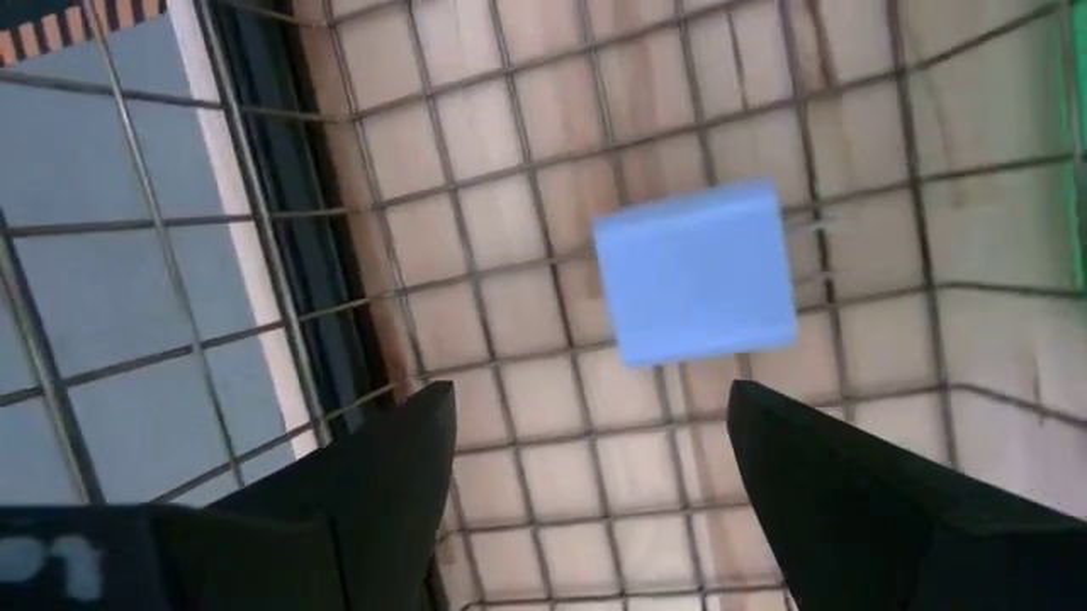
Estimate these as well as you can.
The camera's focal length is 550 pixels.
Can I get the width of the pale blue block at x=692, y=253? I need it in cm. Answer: 4.4 centimeters
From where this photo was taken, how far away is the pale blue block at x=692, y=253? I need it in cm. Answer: 13.5 centimeters
